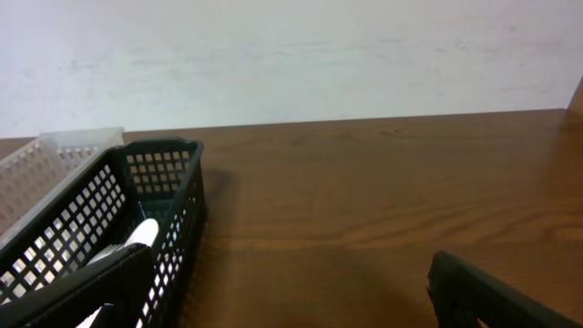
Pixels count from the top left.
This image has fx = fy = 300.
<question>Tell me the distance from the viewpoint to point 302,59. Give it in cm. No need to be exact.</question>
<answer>Roughly 55 centimetres.</answer>
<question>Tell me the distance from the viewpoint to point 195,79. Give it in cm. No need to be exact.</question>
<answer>Roughly 57 centimetres.</answer>
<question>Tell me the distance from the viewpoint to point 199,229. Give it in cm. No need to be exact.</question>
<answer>Roughly 35 centimetres.</answer>
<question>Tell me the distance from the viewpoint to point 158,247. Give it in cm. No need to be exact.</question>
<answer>Roughly 22 centimetres.</answer>
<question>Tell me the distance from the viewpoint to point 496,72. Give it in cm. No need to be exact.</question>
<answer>Roughly 56 centimetres.</answer>
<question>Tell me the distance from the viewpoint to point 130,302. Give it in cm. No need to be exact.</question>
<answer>Roughly 9 centimetres.</answer>
